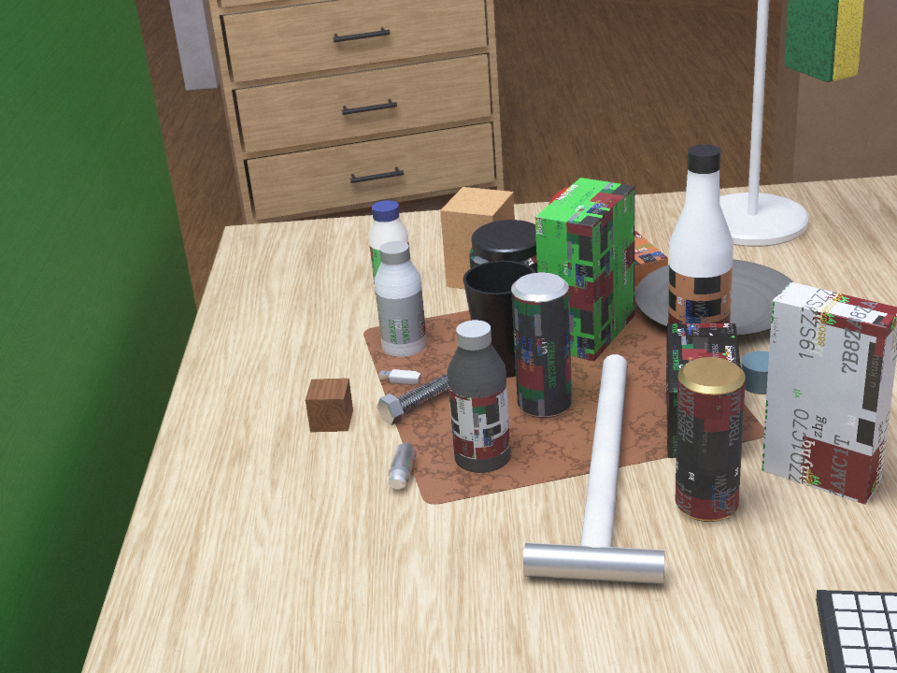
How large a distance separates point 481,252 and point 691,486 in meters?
0.39

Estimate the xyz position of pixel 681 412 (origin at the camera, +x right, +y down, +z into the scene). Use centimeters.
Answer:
(18.8, 6.2, 100.3)

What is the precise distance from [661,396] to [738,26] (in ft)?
11.20

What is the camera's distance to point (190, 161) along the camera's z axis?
3.59 meters

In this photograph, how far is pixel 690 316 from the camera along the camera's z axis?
119.7 centimetres

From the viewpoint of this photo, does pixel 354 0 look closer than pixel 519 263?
No

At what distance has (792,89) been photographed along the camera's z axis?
257.5 cm

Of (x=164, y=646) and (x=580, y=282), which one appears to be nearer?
(x=164, y=646)

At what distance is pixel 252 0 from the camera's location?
8.303 feet

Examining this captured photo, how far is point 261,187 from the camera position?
2.73 m

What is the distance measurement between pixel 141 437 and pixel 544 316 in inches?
20.35

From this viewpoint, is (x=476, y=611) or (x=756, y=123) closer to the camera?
(x=476, y=611)

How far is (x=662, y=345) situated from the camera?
1.29 m

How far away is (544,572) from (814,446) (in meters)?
0.26

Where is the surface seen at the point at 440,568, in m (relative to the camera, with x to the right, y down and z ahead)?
(-0.006, 0.190, 1.015)

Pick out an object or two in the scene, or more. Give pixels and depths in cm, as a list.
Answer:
- bottle [701,247]: 116.0 cm

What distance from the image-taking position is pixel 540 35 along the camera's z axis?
440.3 cm

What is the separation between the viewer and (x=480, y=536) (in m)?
1.05
